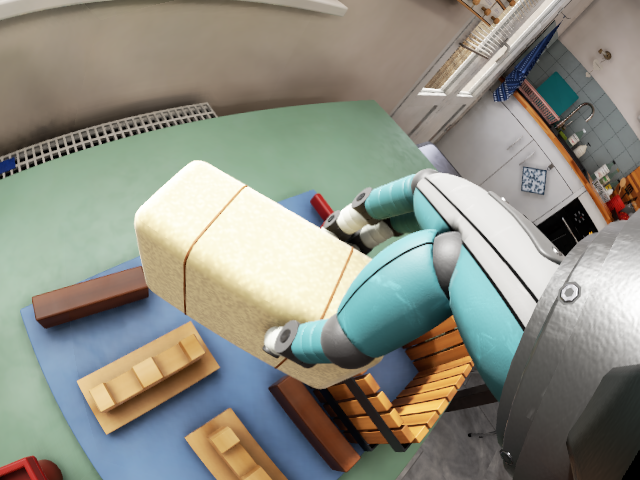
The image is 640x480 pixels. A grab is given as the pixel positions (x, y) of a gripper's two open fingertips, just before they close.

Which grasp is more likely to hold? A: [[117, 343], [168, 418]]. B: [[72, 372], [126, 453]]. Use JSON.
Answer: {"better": "A", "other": "off_balance"}

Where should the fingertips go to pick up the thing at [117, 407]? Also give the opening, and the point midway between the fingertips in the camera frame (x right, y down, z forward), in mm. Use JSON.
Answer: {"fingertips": [[129, 342], [170, 412]], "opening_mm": 77, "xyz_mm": [-159, 128, 254]}

